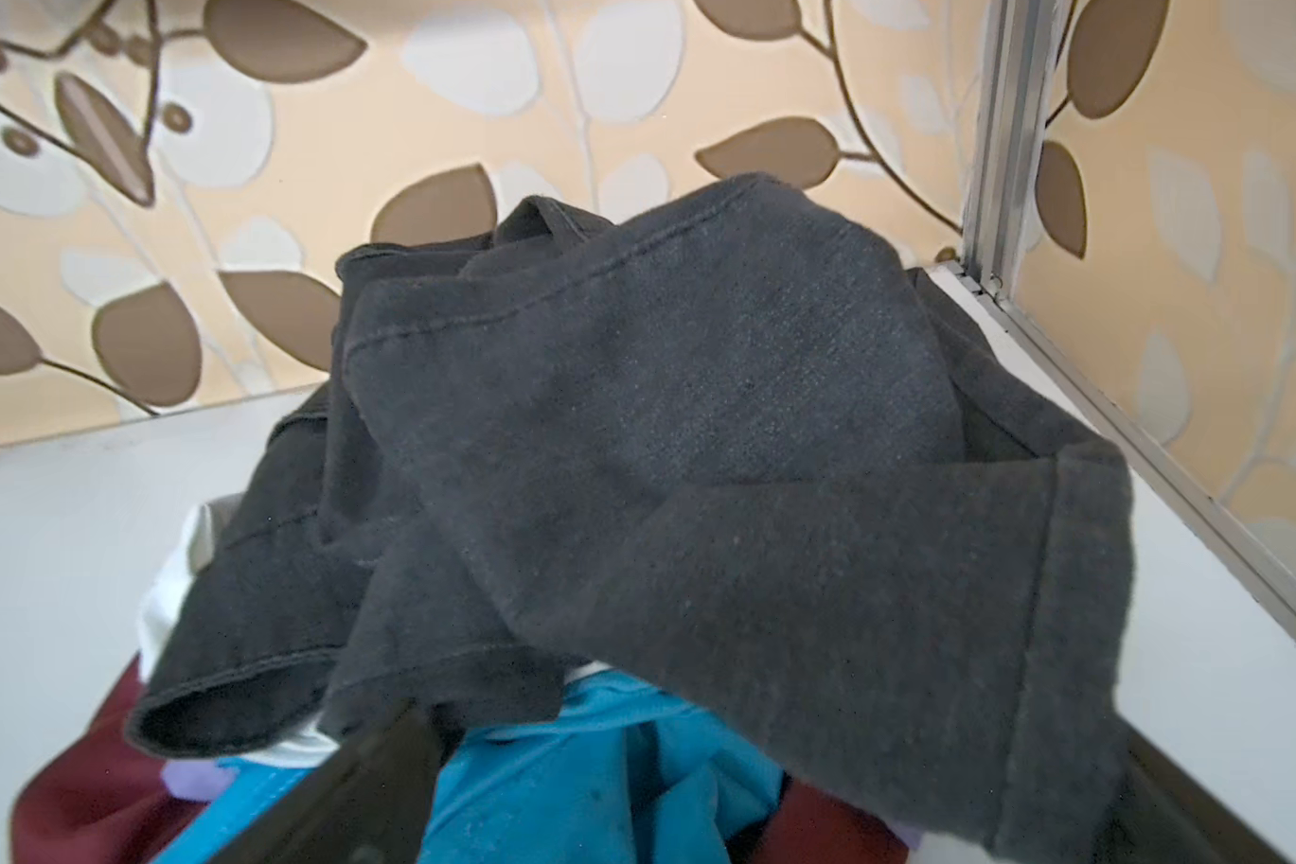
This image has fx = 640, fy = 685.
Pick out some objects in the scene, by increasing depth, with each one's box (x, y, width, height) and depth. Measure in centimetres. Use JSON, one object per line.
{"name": "purple cloth", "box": [161, 760, 77, 42], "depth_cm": 20.4}
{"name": "white cloth", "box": [137, 494, 472, 274], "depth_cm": 21.0}

